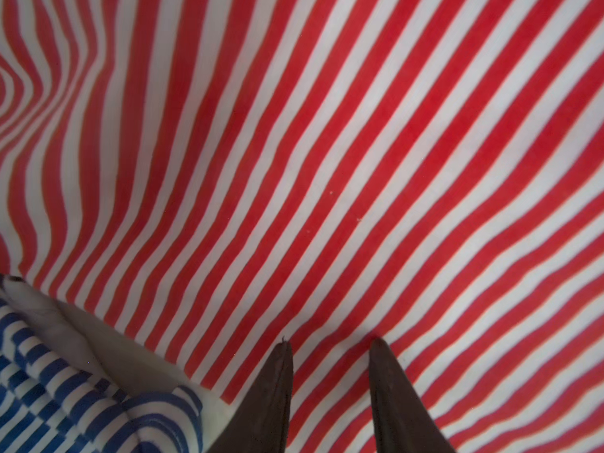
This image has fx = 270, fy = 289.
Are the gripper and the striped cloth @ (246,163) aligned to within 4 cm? Nope.
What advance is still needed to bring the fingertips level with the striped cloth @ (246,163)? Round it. Roughly 3 cm.
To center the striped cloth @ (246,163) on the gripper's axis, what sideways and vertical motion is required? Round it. Left: 3 cm and up: 6 cm.
